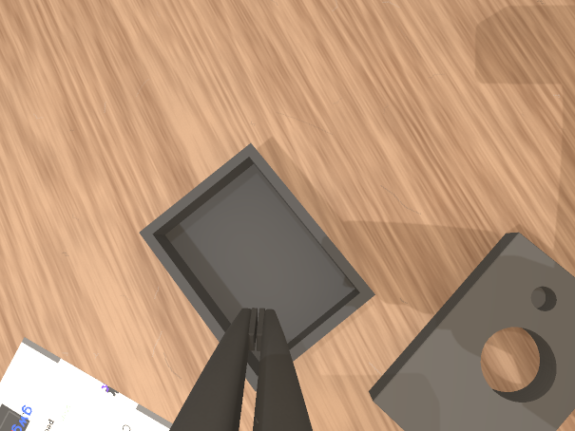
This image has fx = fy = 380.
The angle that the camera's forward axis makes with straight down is 5°.
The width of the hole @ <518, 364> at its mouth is 4cm.
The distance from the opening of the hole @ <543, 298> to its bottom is 1cm.
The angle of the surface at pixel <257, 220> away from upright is 90°.
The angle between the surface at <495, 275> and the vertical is 90°.
